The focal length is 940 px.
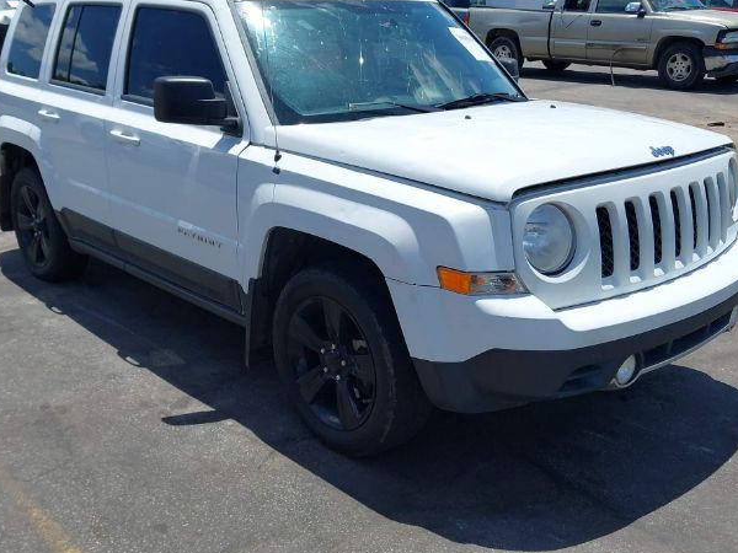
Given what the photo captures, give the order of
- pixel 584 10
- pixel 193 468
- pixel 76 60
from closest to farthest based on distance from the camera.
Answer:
pixel 193 468
pixel 76 60
pixel 584 10

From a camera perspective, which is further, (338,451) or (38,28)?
(38,28)

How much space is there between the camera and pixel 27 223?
6435mm

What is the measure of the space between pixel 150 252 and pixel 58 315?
119 cm

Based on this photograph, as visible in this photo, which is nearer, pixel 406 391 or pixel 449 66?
pixel 406 391

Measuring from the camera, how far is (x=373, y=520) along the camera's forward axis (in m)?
3.58

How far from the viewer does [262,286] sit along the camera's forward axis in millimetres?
4225

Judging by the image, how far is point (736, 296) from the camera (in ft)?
13.2

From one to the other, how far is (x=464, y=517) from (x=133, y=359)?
7.52 ft

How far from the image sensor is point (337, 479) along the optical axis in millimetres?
3876

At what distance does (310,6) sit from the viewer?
15.3 feet

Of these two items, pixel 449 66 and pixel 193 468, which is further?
pixel 449 66

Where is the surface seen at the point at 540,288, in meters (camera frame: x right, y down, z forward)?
(0.62, 0.04, 3.38)

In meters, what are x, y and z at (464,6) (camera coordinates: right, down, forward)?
(2.26, -6.40, 22.16)

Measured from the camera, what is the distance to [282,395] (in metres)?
4.68

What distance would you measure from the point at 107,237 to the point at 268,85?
5.43 feet

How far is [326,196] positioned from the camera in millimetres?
3785

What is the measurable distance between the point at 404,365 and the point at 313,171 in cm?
89

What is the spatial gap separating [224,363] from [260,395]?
1.58 feet

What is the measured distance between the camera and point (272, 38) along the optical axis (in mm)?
4406

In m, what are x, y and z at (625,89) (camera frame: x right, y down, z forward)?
(4.49, -3.29, 16.50)

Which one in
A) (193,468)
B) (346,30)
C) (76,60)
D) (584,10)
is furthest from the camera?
(584,10)

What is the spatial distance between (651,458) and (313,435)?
147cm
